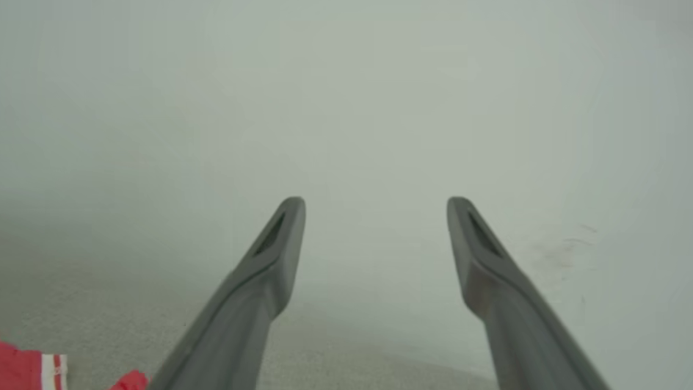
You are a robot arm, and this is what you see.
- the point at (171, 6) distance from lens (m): 0.467
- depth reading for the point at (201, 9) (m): 0.464
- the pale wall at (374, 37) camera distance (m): 0.451
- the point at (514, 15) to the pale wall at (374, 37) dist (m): 0.179
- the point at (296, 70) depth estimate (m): 0.472
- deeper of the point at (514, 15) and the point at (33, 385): point at (514, 15)
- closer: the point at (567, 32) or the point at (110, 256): point at (567, 32)
